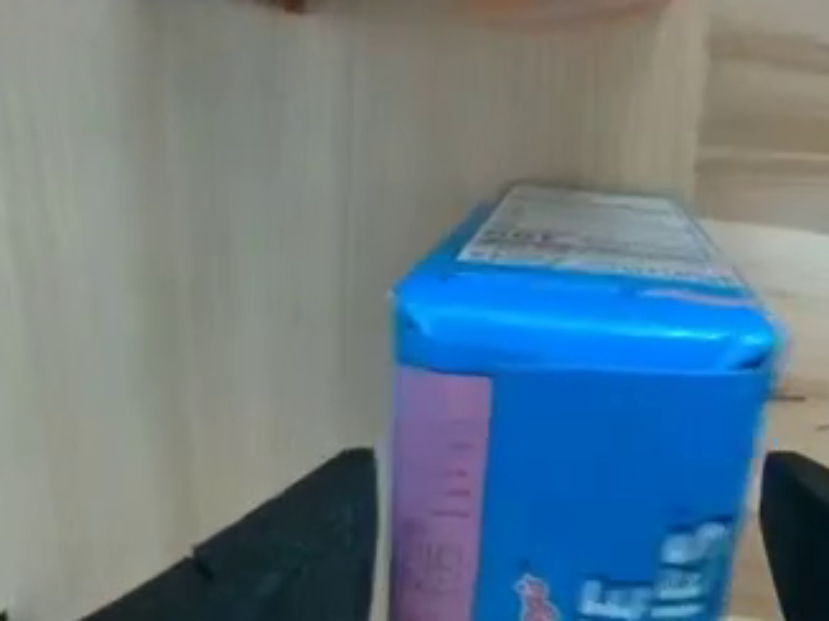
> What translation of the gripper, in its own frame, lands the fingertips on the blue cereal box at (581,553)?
Left: 0.2 centimeters, down: 0.1 centimeters and back: 1.3 centimeters.
